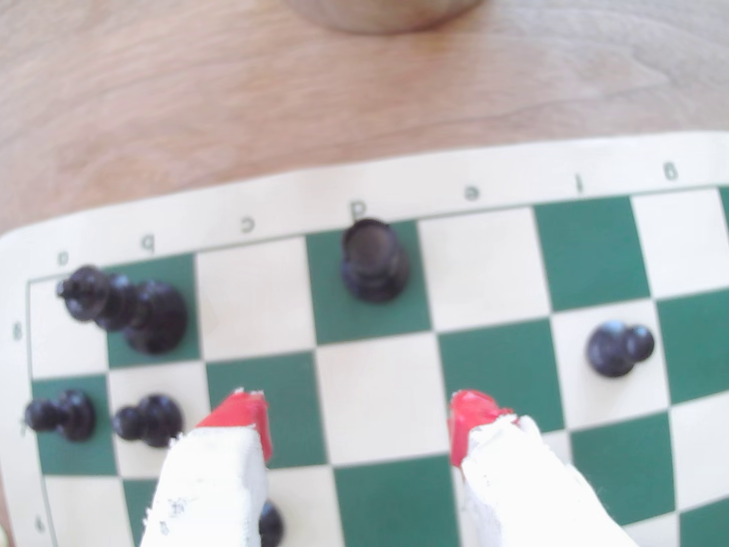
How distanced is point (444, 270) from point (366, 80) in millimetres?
76

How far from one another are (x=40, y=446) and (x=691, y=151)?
270 millimetres

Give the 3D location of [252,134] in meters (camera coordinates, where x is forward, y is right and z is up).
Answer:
(0.217, -0.040, 0.050)

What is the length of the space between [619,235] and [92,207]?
0.630 feet

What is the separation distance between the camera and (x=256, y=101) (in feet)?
0.723

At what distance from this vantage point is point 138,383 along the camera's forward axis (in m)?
0.199

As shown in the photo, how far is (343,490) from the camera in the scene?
0.187 meters

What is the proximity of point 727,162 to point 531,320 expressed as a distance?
4.12 inches

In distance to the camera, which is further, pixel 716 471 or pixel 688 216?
pixel 688 216

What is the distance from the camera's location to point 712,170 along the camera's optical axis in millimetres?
201

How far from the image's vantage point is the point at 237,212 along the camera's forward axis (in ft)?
0.688

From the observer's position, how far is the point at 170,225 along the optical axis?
8.30 inches

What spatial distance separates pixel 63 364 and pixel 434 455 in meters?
0.136

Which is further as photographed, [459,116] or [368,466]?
[459,116]

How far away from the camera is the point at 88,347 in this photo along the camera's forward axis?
0.203 m

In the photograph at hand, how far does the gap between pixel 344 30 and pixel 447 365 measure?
5.13 inches

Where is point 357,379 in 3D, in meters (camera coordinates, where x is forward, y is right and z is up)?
(0.194, -0.002, -0.033)

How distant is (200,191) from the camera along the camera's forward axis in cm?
21.3

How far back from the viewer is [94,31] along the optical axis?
237 millimetres

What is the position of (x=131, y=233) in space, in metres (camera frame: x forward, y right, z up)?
(0.211, -0.084, 0.015)
